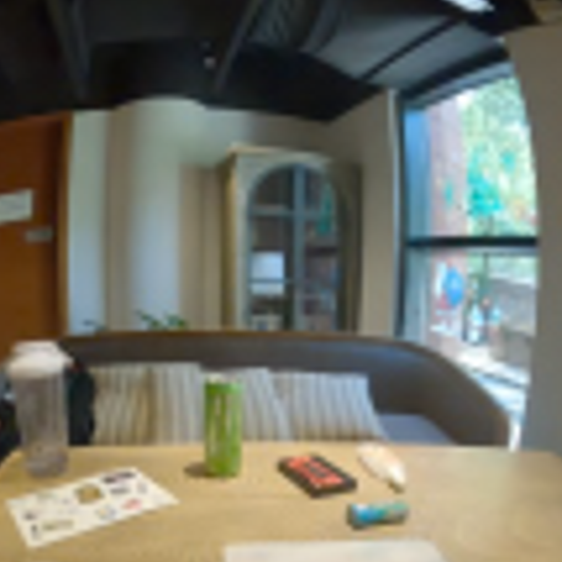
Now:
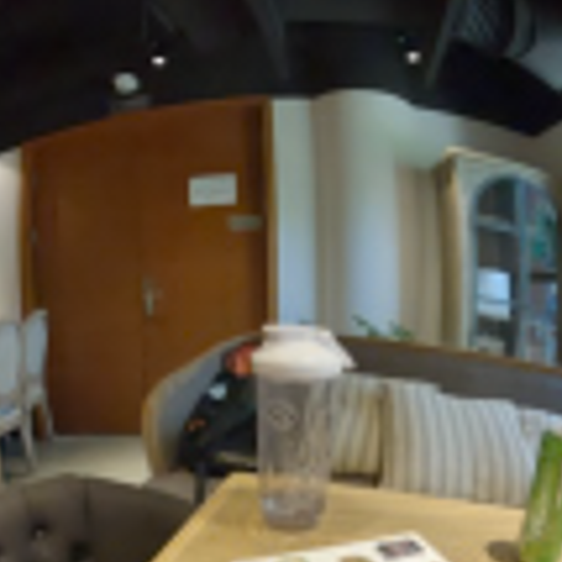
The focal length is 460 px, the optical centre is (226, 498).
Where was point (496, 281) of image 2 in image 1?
[270, 262]
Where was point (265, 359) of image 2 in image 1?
[14, 367]
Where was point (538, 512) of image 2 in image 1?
[210, 435]
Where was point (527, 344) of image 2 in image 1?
[302, 314]
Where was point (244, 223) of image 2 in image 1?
[38, 235]
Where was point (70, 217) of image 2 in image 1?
out of view
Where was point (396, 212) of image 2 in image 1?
[178, 210]
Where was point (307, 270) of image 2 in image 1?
[95, 273]
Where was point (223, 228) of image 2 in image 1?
[19, 242]
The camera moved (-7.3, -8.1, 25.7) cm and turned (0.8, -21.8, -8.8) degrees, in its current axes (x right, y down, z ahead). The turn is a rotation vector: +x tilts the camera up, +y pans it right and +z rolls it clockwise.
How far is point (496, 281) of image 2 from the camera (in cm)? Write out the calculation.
Same point in image 1: (270, 262)
Lens distortion: too large to triangulate
Depth ~ 199.5 cm
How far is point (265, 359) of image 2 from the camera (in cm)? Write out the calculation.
Same point in image 1: (14, 367)
Lens distortion: too large to triangulate
Depth ~ 44.3 cm
